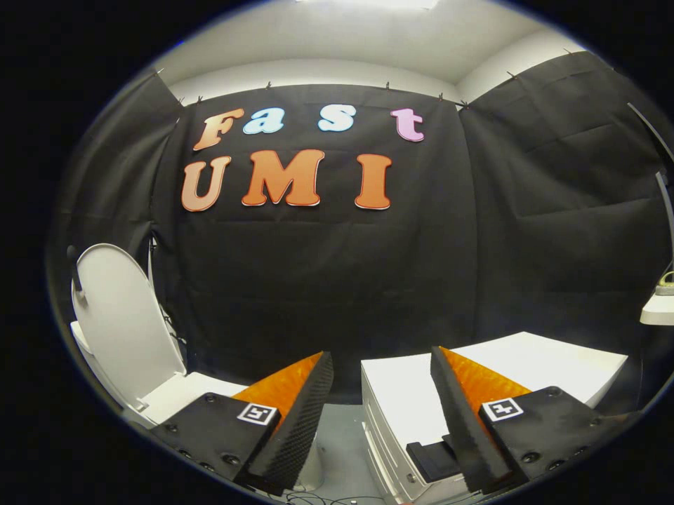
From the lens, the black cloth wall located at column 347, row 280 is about 107 cm away.
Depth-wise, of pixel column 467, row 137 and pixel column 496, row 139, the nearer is pixel column 496, row 139.
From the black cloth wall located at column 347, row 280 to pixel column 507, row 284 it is 78 cm.
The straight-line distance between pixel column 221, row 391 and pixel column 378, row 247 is 95 cm.
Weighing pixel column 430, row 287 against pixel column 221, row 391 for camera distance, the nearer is pixel column 221, row 391.
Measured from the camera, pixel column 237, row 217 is 106 cm away.
